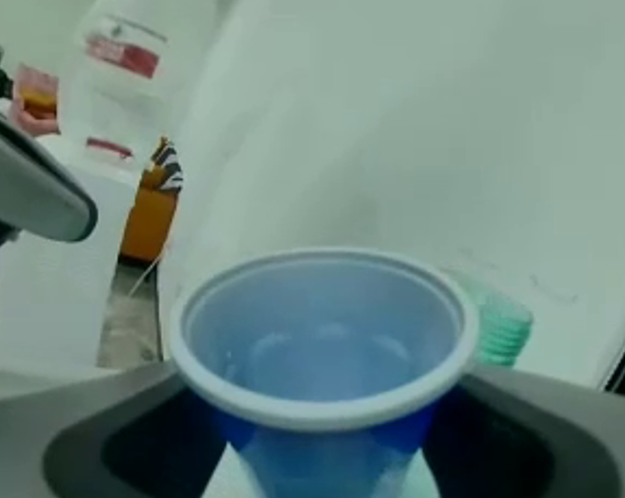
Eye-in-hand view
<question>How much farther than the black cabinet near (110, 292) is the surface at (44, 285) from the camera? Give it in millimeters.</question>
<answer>This image doesn't seem to have a black cabinet in it.</answer>
